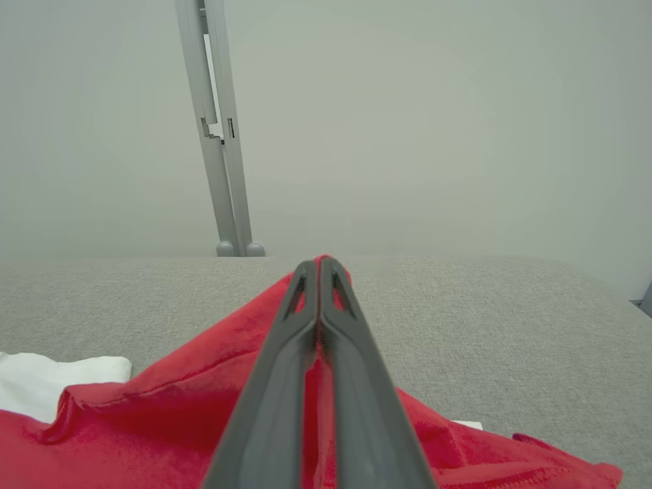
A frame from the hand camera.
> What is the direct line distance between the spot at (426, 212) and the spot at (14, 265) (cm)? Digits only.
70.6
> Pick the nearer of the spot at (126, 319) and the spot at (426, 212).
spot at (126, 319)
> Checking: how far is the spot at (537, 157) from my camera right now (cm)? Digits only.
66.4
> Give me the direct distance from the spot at (537, 157) to the spot at (47, 17). [cm] Digits only.
94.4
> does the camera sit more than 40 cm from the spot at (597, 160)
Write 1 for yes and 0 for no.
1
> The spot at (47, 17) or the spot at (14, 265), farther from camera?
spot at (47, 17)
> Determine whether the spot at (545, 92) is located at a distance greater than 100 cm from the camera. Write 1 for yes and 0 for no.
0
> what is distance between the spot at (597, 160) and the spot at (545, 92)
[cm] Digits only.
18.2
